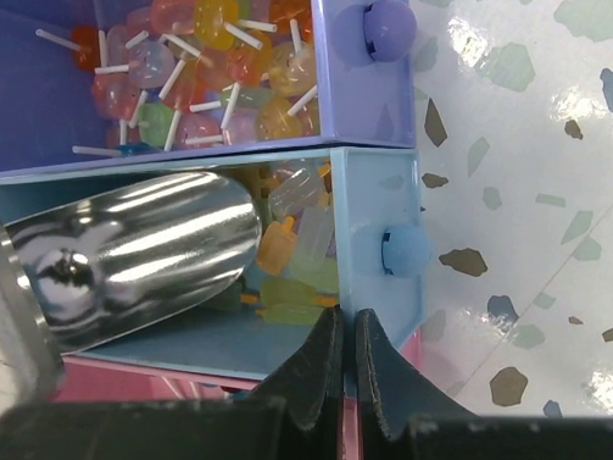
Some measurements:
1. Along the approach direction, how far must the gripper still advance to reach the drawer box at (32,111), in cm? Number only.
10.8
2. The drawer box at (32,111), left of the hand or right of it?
left
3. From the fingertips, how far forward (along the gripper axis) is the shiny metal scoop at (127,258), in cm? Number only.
3.7
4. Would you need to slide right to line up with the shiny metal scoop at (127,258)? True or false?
false
